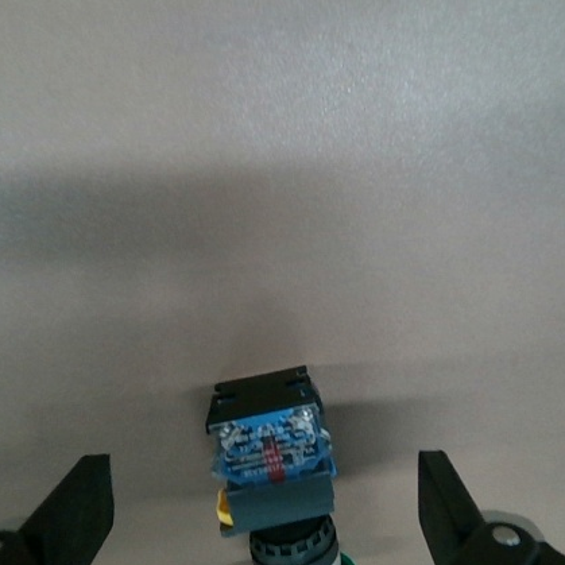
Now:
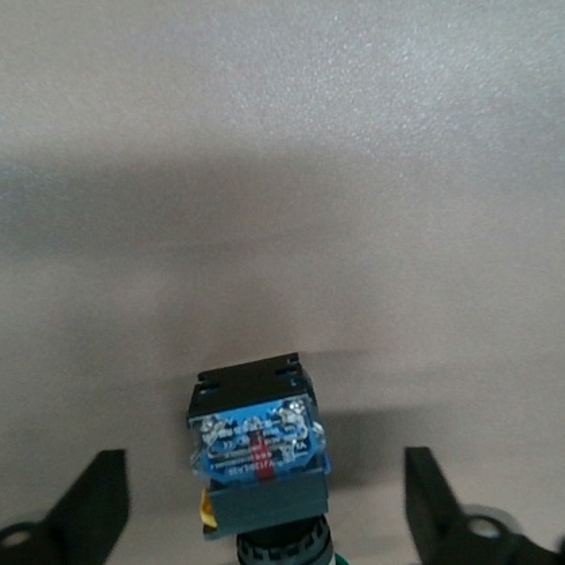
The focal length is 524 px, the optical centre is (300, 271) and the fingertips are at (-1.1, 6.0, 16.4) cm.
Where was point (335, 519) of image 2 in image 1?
[340, 518]
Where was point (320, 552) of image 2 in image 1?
[326, 549]
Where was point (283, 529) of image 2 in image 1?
[293, 527]
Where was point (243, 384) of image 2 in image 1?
[257, 395]
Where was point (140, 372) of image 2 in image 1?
[160, 382]
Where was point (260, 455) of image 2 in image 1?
[272, 459]
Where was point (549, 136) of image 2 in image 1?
[545, 150]
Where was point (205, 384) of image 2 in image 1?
[222, 395]
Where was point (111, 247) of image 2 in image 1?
[128, 263]
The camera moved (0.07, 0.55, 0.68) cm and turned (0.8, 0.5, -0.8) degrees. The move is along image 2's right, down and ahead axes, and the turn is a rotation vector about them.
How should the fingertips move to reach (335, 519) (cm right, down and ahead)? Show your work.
In image 1: (340, 518)
Lens distortion: small
With the camera's turn undone = (340, 518) rotated by (-0.8, -0.5, 0.8) degrees = (332, 527)
Shift in y = 527 - 519 = 8 px, too small to triangulate
Depth ≈ 17.8 cm
Right of the camera = (x - centre x) · depth / focal length = (335 - 300) · 17.8 / 524 = 1.2 cm
Down from the camera = (y - centre y) · depth / focal length = (519 - 271) · 17.8 / 524 = 8.4 cm
Offset = (right, down, depth) - fingertips = (1.2, 8.4, 17.8) - (-1.1, 6.0, 16.4) = (2.3, 2.4, 1.4) cm
Is that point where the fingertips would close? no
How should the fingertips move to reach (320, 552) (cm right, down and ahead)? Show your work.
In image 1: (326, 549)
Lens distortion: small
With the camera's turn undone = (326, 549) rotated by (-0.8, -0.5, 0.8) degrees = (318, 559)
Shift in y = 559 - 552 = 7 px, too small to triangulate
Depth ≈ 14.8 cm
Right of the camera = (x - centre x) · depth / focal length = (320 - 300) · 14.8 / 524 = 0.6 cm
Down from the camera = (y - centre y) · depth / focal length = (552 - 271) · 14.8 / 524 = 7.9 cm
Offset = (right, down, depth) - fingertips = (0.6, 7.9, 14.8) - (-1.1, 6.0, 16.4) = (1.7, 1.9, -1.6) cm
Is that point where the fingertips would close? no
